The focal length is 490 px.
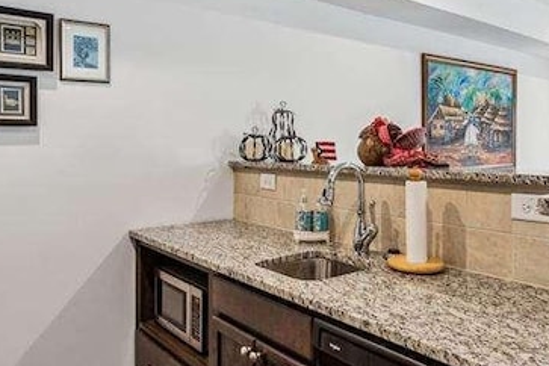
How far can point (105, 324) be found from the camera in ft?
7.99

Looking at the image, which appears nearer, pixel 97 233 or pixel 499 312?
pixel 499 312

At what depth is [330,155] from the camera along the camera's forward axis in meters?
2.68

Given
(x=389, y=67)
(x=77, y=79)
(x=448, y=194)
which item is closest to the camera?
(x=448, y=194)

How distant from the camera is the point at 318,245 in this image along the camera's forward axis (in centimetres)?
216

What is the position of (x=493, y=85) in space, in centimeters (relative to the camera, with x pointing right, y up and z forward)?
(207, 93, 456)

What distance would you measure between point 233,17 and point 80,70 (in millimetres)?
952

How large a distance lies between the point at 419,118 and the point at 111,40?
256 centimetres

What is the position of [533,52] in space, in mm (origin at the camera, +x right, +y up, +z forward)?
(2560, 1302, 4748)

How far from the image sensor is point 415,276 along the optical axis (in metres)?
1.70

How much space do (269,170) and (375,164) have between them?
26.6 inches

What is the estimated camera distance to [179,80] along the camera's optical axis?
2.55m

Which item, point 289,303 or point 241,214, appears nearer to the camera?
point 289,303

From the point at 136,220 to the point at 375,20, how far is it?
227 centimetres

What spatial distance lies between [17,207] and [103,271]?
511mm

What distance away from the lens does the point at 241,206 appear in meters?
2.81

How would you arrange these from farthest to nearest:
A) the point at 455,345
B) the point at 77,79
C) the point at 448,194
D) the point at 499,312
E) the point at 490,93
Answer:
the point at 490,93 > the point at 77,79 > the point at 448,194 > the point at 499,312 > the point at 455,345

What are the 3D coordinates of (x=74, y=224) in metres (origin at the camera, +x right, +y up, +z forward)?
(-0.93, -0.19, 2.29)

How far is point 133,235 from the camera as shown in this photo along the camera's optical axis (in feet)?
8.00

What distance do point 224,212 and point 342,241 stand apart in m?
0.88

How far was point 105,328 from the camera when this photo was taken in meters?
2.44

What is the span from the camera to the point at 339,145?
11.1 ft

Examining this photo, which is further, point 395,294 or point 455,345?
point 395,294
